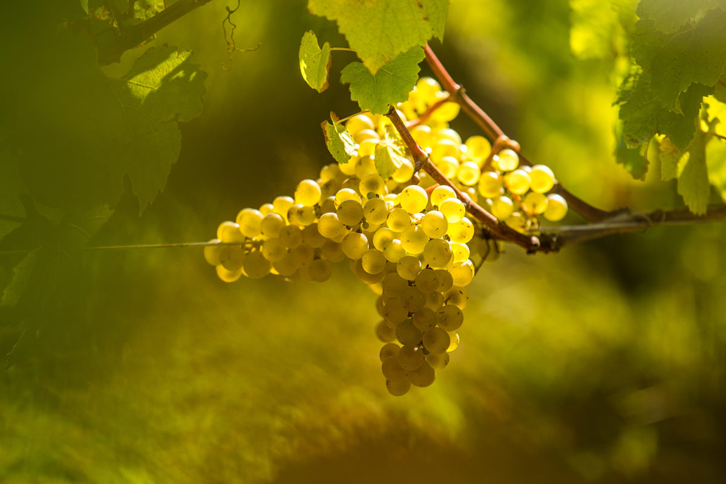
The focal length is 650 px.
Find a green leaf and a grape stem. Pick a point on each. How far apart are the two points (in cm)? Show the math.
Green leaf: at (694, 176), depth: about 36.7 cm
Grape stem: at (502, 137), depth: about 37.6 cm
Difference across the image: about 11.0 cm
Depth difference = 37.6 - 36.7 = 0.9 cm
Straight-line distance = sqrt(difference across the image^2 + depth difference^2) = sqrt(11.0^2 + 0.9^2) = 11.0 cm
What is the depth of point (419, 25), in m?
0.255
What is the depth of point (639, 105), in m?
0.325
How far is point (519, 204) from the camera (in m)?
0.369
